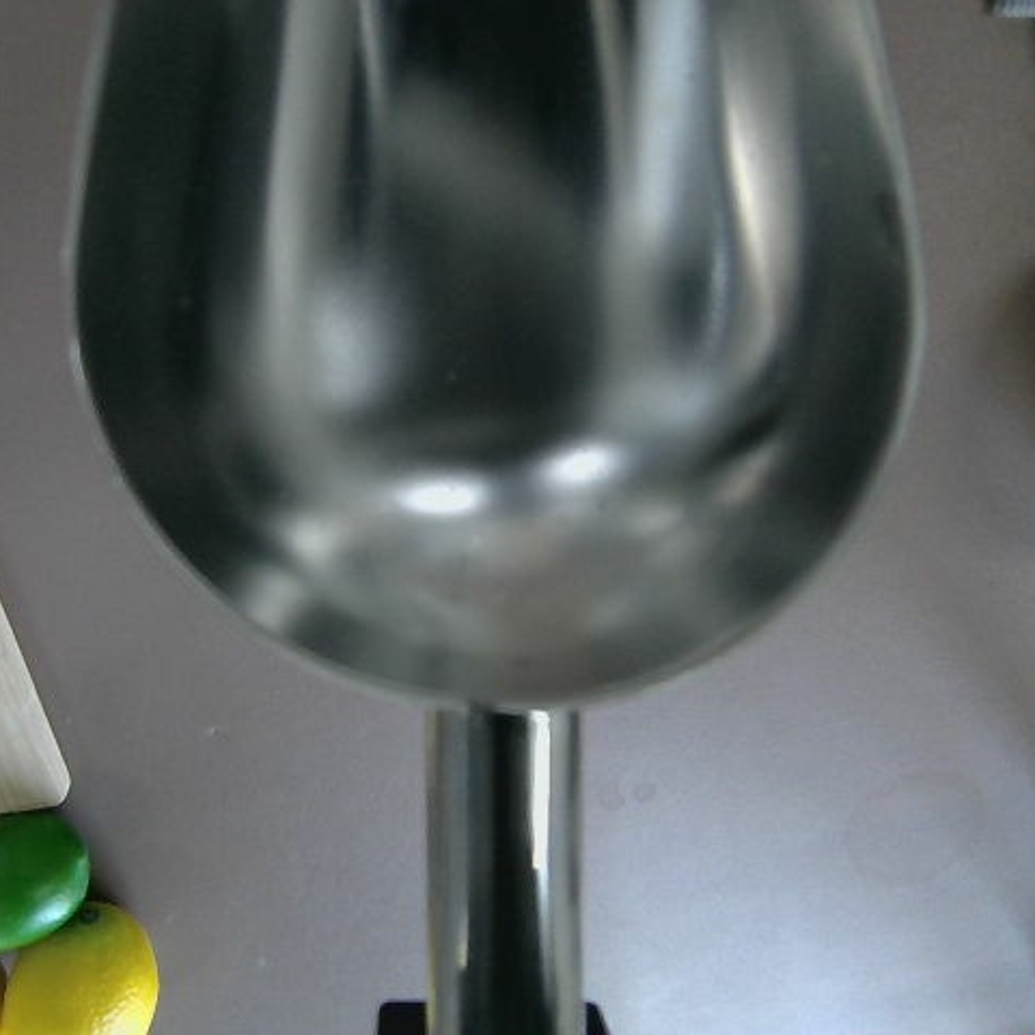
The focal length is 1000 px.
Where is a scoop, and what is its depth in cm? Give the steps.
Position in the image: (499, 313)
Edges: (152, 517), (846, 517)
Size in pixels = 846 - 152 = 694 px
True size ~ 10.9 cm
Depth = focal length * true size / size in pixels = 1000 * 10.9 / 694 = 15.7 cm
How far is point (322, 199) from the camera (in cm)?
15.2
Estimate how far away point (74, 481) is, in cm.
37.7
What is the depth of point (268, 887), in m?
0.46
